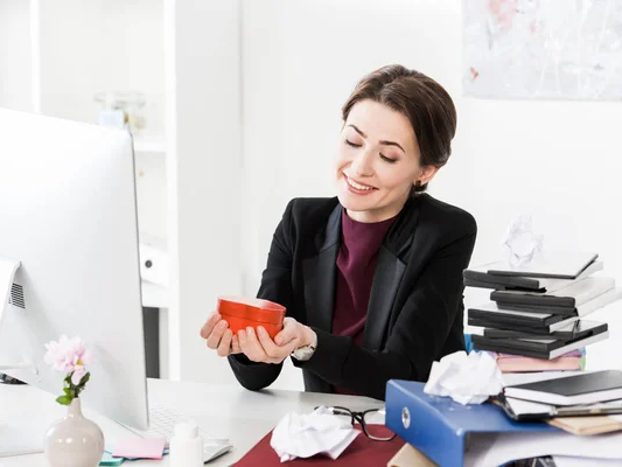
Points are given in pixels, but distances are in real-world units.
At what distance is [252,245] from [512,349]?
2.12 m

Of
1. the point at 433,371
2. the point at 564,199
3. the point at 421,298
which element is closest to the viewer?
the point at 433,371

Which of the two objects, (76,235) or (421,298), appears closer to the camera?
(76,235)

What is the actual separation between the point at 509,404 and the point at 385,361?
24.3 inches

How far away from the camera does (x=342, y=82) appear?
3362 mm

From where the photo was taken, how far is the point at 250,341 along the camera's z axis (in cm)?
175

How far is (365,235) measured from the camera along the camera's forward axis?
2.13m

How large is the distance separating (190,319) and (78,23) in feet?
3.79

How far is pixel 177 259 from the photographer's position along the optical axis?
10.5 feet

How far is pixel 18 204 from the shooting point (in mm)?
1522

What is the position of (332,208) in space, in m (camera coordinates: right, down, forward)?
(0.05, -0.06, 2.23)

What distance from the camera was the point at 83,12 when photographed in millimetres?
3544

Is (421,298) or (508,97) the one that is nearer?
(421,298)

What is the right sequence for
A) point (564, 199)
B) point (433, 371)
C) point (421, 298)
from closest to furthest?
point (433, 371)
point (421, 298)
point (564, 199)

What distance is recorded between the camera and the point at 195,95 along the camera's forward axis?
3227 millimetres

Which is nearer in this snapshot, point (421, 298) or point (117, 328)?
point (117, 328)

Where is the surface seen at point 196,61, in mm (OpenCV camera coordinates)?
(-374, -564, 3215)

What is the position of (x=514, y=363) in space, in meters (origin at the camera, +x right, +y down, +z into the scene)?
(0.31, 0.20, 1.48)

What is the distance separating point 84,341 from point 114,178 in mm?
269

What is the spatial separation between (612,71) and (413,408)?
1.91m

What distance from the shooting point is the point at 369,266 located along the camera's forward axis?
2136 mm

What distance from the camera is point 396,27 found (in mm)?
3271

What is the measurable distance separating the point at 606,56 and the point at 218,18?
4.16 feet
